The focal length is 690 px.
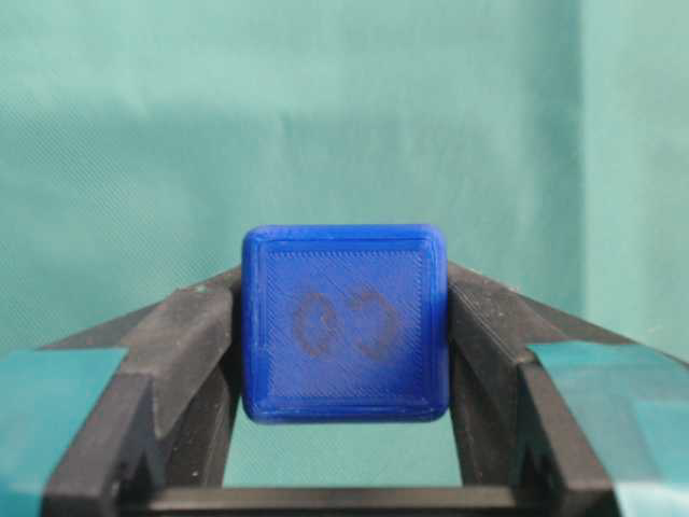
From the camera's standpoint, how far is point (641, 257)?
0.26m

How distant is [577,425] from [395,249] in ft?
0.17

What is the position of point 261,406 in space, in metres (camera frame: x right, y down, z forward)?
(-0.014, 0.029, 0.129)

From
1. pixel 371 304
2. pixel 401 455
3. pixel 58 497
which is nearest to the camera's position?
pixel 58 497

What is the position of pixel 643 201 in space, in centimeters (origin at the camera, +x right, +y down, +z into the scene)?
(11.9, -2.0, 26.3)

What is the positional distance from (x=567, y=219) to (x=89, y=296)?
18.6 centimetres

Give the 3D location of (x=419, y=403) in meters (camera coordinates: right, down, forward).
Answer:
(0.016, 0.028, 0.129)

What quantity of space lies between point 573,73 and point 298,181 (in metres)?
0.12

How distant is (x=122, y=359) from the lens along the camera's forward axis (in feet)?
0.32

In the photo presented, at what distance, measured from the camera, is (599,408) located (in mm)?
90

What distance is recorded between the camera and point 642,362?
0.320 ft

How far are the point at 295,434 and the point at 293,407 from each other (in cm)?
13.1

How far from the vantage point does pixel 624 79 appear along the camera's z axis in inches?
10.52

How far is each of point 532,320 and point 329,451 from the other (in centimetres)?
15.3

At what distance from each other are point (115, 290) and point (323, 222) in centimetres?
8.4

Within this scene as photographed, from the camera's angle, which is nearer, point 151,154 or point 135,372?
point 135,372

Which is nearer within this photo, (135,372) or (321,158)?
(135,372)

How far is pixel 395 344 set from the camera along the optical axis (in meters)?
0.13

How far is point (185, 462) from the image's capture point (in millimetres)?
119

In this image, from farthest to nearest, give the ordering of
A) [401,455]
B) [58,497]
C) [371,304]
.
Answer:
[401,455], [371,304], [58,497]

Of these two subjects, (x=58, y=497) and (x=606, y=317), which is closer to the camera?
(x=58, y=497)

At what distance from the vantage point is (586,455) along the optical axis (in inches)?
3.40

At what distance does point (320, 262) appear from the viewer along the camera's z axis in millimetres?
132
